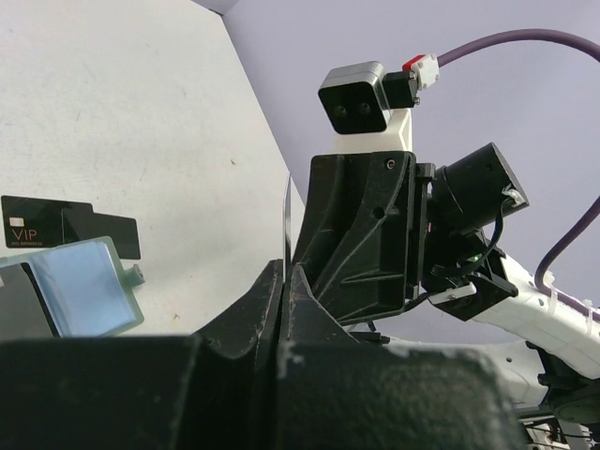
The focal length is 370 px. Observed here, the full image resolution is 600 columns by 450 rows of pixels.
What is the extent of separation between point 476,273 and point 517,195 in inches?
3.30

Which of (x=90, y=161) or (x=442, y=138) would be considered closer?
(x=90, y=161)

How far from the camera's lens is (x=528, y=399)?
435 millimetres

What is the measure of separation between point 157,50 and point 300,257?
1.860 feet

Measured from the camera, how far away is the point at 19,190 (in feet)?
1.173

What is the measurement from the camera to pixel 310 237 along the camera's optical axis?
226 millimetres

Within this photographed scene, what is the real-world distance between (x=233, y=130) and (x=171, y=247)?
1.040 ft

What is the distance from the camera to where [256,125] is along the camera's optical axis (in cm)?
78.5

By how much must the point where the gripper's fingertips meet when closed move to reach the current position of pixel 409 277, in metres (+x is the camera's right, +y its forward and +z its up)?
(0.074, 0.078, -0.012)

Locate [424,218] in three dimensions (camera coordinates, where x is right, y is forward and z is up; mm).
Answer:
(82, 238, 7)

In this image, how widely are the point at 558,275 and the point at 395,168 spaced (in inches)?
23.25

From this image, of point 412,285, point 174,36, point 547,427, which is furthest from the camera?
point 174,36

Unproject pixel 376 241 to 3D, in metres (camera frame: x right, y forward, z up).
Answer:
(0.046, 0.215, -0.007)

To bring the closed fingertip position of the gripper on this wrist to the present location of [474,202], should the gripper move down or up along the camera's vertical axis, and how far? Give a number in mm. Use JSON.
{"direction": "up", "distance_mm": 37}

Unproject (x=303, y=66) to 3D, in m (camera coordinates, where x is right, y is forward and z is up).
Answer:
(0.011, 0.814, 0.361)

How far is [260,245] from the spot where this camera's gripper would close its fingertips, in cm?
48.6

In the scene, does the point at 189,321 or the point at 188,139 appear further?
the point at 188,139

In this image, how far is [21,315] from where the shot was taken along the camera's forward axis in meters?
0.310

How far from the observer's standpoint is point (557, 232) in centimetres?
62.9

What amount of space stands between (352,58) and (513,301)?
603 mm

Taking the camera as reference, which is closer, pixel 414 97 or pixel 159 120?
pixel 414 97

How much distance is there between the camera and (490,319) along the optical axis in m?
0.353

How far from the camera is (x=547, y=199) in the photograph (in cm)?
62.7

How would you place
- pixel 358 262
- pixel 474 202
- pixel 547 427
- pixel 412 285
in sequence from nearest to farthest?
pixel 358 262 → pixel 412 285 → pixel 474 202 → pixel 547 427

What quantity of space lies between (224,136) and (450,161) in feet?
1.401

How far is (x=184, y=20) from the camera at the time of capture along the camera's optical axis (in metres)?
0.725

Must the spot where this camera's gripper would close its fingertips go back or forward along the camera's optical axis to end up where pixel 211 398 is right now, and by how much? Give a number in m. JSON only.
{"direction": "back", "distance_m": 0.105}
